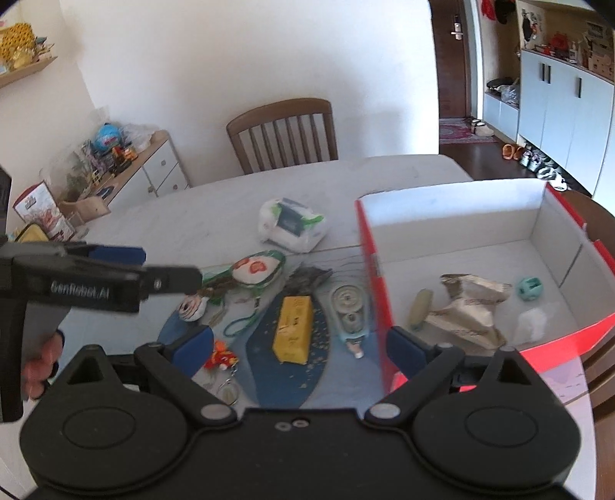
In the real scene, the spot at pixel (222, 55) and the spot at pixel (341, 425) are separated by 131.6cm, point to point.
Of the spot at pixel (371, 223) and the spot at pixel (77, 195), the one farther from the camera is the spot at pixel (77, 195).
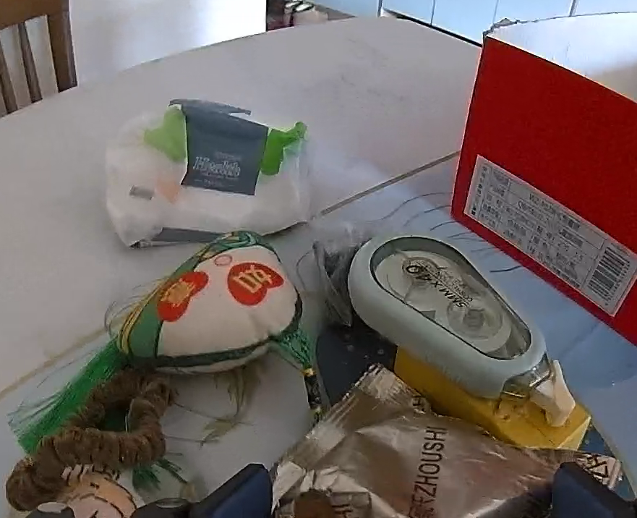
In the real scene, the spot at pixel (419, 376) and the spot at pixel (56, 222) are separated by 23.3cm, point to point.
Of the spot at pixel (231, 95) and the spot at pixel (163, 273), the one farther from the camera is the spot at pixel (231, 95).
